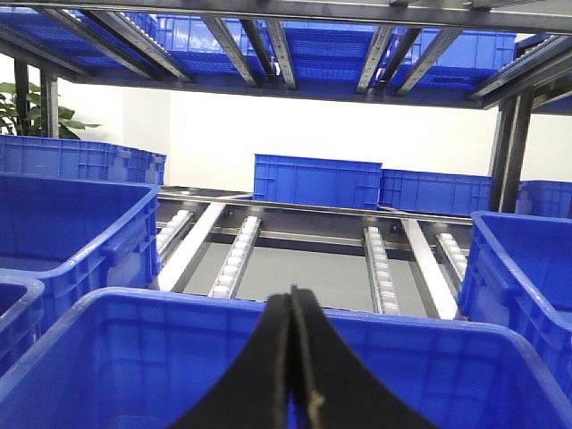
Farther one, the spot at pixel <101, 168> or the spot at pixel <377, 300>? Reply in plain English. Depth comparison of the spot at pixel <101, 168> and the spot at pixel <377, 300>: the farther is the spot at pixel <101, 168>.
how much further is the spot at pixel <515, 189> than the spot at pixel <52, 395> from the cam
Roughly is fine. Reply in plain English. The additional distance from the camera to the spot at pixel <515, 189>, beyond the spot at pixel <52, 395>, is 5 ft.
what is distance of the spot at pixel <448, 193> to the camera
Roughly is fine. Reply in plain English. The spot at pixel <448, 193> sits 6 ft from the camera.
